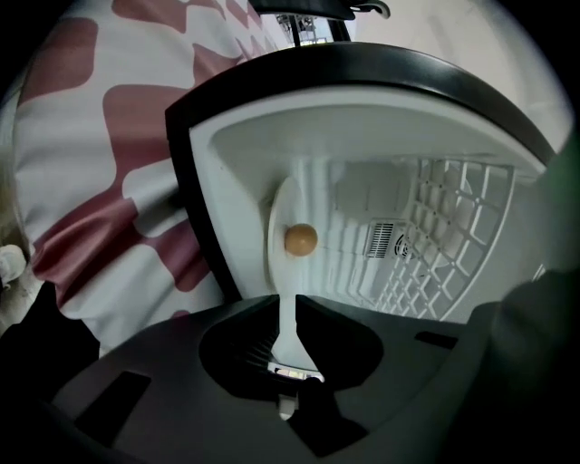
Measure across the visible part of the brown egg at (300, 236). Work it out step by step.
True span ≈ 3.7 cm
Edges: (300, 224), (300, 256)
Apparent span = 256 - 224 = 32 px
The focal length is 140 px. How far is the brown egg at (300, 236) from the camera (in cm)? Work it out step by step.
Distance = focal length * true span / apparent span = 140 * 3.7 / 32 = 16.2 cm
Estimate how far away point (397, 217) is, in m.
0.23
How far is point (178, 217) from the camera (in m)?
0.09
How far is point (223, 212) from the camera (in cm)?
8.1
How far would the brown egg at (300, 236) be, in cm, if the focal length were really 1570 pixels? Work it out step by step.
Distance = focal length * true span / apparent span = 1570 * 3.7 / 32 = 181.5 cm
